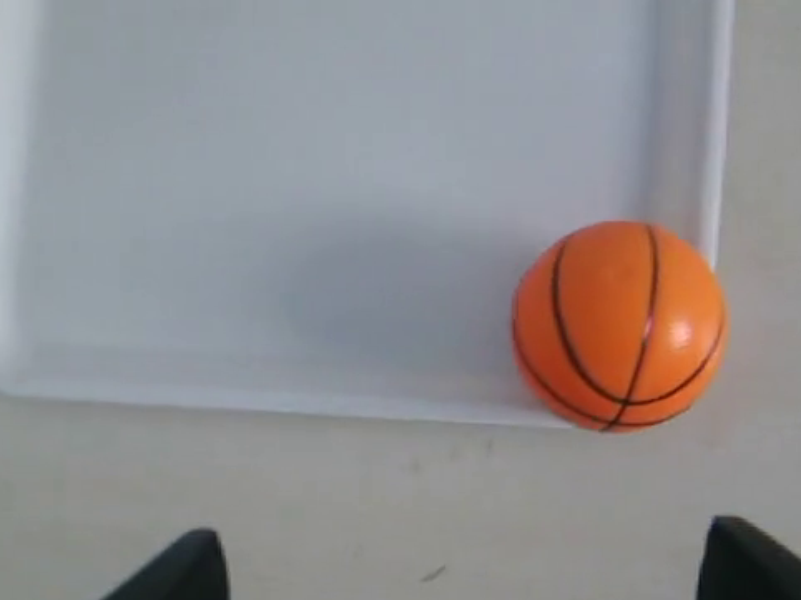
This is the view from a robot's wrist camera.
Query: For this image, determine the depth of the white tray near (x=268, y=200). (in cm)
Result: 28.9
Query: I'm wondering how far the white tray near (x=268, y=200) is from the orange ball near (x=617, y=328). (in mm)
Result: 143
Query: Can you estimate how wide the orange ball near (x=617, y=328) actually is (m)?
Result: 0.056
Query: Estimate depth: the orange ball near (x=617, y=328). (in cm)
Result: 20.8
